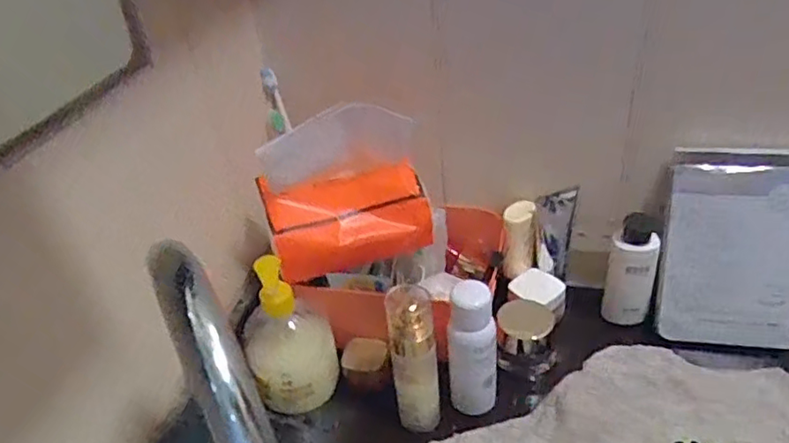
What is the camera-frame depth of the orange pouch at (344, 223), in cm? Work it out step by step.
Edges: (272, 242), (429, 201)
Real size across the line of sight ≈ 15.7 cm
Size in the image = √((429 − 272)² + (242 − 201)²) = 162 px
Focal length ≈ 610 px
Depth = focal length × real size ÷ size in the image = 610 × 15.7 ÷ 162 = 59.1 cm
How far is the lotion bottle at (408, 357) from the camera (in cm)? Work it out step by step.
Edges: (405, 283), (420, 432)
Real size across the line of sight ≈ 13.5 cm
Size in the image = √((420 − 405)² + (432 − 283)²) = 150 px
Depth = focal length × real size ÷ size in the image = 610 × 13.5 ÷ 150 = 54.9 cm
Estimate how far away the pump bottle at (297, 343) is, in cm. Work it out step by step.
Edges: (260, 256), (311, 410)
Real size across the line of sight ≈ 15.8 cm
Size in the image = √((311 − 260)² + (410 − 256)²) = 162 px
Depth = focal length × real size ÷ size in the image = 610 × 15.8 ÷ 162 = 59.5 cm
